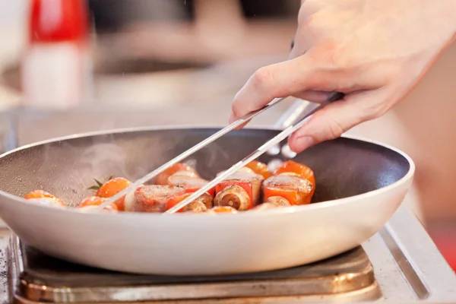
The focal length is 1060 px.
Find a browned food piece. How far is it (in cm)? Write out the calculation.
Location: (151, 197)
Opposite edges: (125, 207), (183, 188)
Apparent span = √((183 - 125)² + (207 - 188)²) = 61 px
Actual span ≈ 4.2 cm
Depth = focal length · actual span / apparent span = 1060 · 4.2 / 61 = 73.0 cm
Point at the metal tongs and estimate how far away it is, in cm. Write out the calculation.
Location: (212, 140)
Opposite edges: (100, 208), (342, 94)
Apparent span = √((342 - 100)² + (208 - 94)²) = 268 px
Actual span ≈ 18.0 cm
Depth = focal length · actual span / apparent span = 1060 · 18.0 / 268 = 71.2 cm
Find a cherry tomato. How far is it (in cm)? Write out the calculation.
Location: (114, 190)
Opposite edges: (97, 190), (127, 187)
Apparent span = √((127 - 97)² + (190 - 187)²) = 30 px
Actual span ≈ 2.2 cm
Depth = focal length · actual span / apparent span = 1060 · 2.2 / 30 = 77.7 cm
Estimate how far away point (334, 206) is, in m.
0.620
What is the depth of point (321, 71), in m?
0.696
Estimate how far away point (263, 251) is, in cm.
62.3
